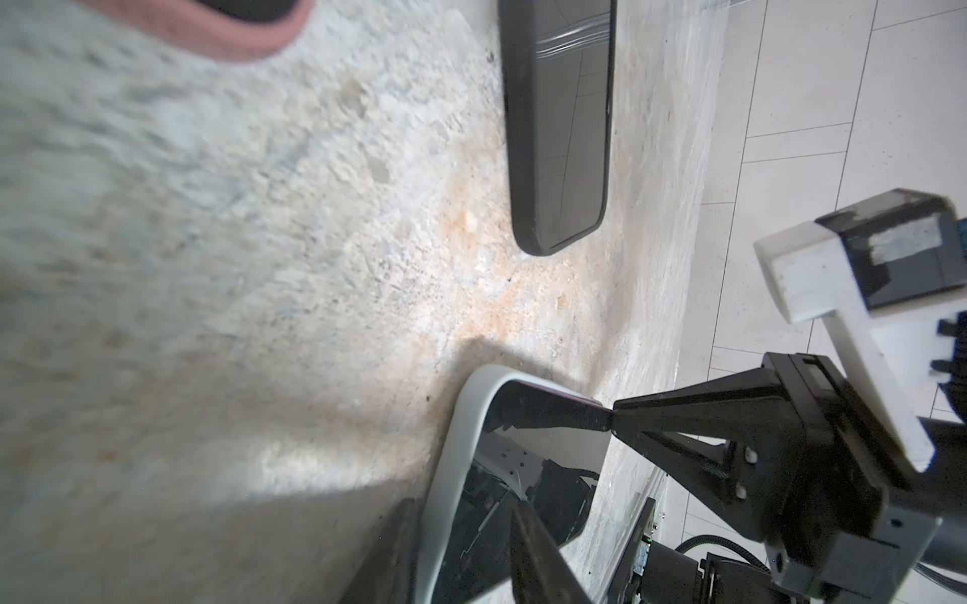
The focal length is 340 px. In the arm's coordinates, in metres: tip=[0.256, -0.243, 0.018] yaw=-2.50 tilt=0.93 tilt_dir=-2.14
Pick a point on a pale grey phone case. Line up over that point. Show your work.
Pale grey phone case: at (460, 459)
Where the gripper would land: (452, 511)
Offset right in the image ≈ 0.005 m
Offset up in the image ≈ 0.012 m
Image right, in the arm's axes = (cos(yaw), sin(yaw)) = (cos(-2.50), sin(-2.50)) = (-0.801, -0.598)
Image up, in the arm's axes = (-sin(yaw), cos(yaw)) = (0.598, -0.801)
Move = offset right × image right + offset up × image up = 0.005 × (-0.801, -0.598) + 0.012 × (0.598, -0.801) = (0.003, -0.013) m
New position = tip + move = (0.256, -0.243) + (0.003, -0.013) = (0.259, -0.256) m
Distance to move = √(0.003² + (-0.013)²) = 0.013 m
Already lined up (within 0.02 m)? 0.013 < 0.02, so yes
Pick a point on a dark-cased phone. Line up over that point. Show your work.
Dark-cased phone: at (560, 131)
Where the gripper would land: (452, 511)
Offset right in the image ≈ 0.057 m
Offset up in the image ≈ 0.108 m
Image right, in the arm's axes = (cos(yaw), sin(yaw)) = (cos(-2.50), sin(-2.50)) = (-0.801, -0.598)
Image up, in the arm's axes = (-sin(yaw), cos(yaw)) = (0.598, -0.801)
Move = offset right × image right + offset up × image up = 0.057 × (-0.801, -0.598) + 0.108 × (0.598, -0.801) = (0.019, -0.121) m
New position = tip + move = (0.256, -0.243) + (0.019, -0.121) = (0.275, -0.364) m
Distance to move = √(0.019² + (-0.121)²) = 0.122 m
Already lined up (within 0.02 m)? 0.122 ≥ 0.02, so no
